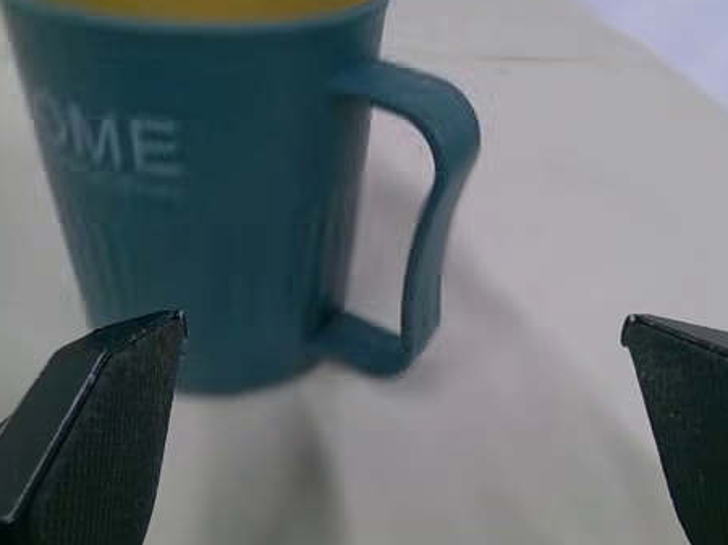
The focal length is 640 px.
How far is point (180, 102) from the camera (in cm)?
10.7
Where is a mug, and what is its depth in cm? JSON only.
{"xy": [206, 139], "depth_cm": 11.2}
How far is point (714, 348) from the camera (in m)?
0.078
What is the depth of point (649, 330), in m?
0.093
